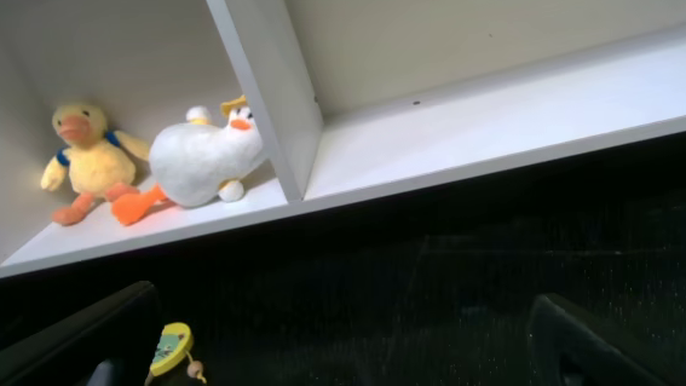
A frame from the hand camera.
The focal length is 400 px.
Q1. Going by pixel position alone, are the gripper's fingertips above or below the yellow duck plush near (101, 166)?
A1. below

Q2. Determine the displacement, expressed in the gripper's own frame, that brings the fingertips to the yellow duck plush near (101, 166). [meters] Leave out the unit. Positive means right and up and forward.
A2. (-0.276, -0.124, 0.301)

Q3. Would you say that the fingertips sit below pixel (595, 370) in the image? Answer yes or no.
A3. no

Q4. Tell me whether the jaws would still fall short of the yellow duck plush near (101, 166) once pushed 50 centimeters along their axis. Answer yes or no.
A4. no

